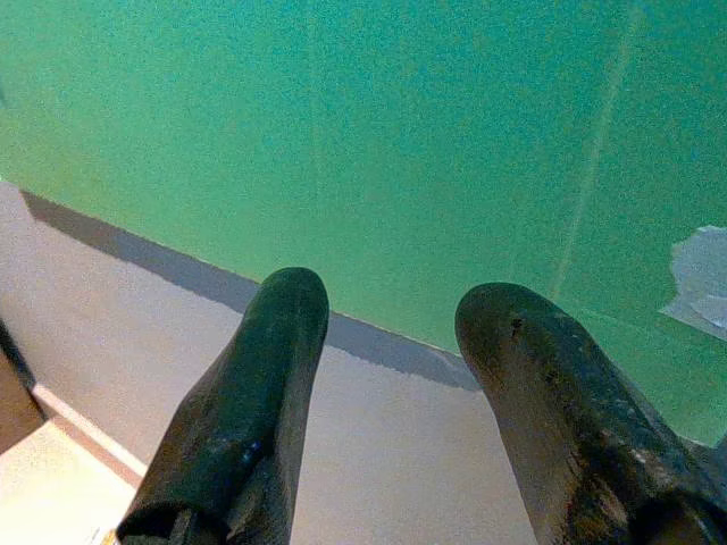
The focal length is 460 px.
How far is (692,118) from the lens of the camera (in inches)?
5.01

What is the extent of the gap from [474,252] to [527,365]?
0.386ft

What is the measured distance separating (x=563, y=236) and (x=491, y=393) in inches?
3.59

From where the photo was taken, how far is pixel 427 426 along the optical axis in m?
0.273

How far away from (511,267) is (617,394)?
12.2 centimetres

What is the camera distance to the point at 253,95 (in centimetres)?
21.5

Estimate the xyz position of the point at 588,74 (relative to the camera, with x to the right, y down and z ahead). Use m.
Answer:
(0.067, -0.058, 0.136)

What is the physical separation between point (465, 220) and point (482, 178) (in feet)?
0.063

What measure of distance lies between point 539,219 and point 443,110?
53 mm

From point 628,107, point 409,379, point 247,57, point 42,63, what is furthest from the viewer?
point 42,63

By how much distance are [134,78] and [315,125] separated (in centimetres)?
13.3

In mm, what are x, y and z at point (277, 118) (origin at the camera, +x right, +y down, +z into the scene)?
(-41, -69, 212)

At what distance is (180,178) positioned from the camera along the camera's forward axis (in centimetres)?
27.8

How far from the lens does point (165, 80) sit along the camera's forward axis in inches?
9.64

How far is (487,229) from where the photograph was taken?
178 millimetres

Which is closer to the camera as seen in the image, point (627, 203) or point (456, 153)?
point (627, 203)

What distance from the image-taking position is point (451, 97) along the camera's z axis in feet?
0.534

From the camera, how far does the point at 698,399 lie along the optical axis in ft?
0.535

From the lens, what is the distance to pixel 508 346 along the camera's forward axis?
0.080m

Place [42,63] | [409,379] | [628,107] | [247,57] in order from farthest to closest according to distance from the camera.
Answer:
1. [42,63]
2. [409,379]
3. [247,57]
4. [628,107]

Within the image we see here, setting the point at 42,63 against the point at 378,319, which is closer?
the point at 378,319

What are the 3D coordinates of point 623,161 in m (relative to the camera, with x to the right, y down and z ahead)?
(0.081, -0.033, 0.142)

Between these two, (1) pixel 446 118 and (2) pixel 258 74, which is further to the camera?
(2) pixel 258 74
